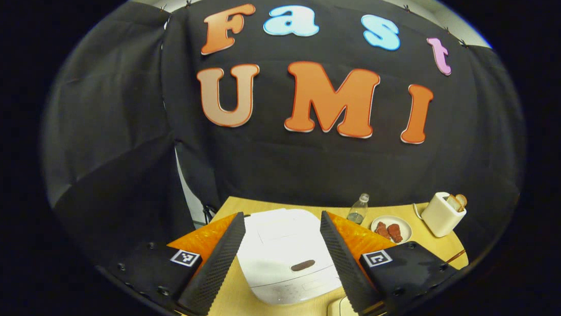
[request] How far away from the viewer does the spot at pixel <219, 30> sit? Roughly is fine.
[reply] Roughly 48 cm.
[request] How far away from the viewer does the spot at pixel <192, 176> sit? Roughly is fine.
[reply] Roughly 88 cm.
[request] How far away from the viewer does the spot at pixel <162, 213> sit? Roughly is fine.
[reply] Roughly 66 cm.
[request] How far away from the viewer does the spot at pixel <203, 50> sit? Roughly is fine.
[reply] Roughly 53 cm.
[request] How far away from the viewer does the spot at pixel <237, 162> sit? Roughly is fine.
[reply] Roughly 76 cm.
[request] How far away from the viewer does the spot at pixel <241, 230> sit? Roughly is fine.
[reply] Roughly 14 cm.
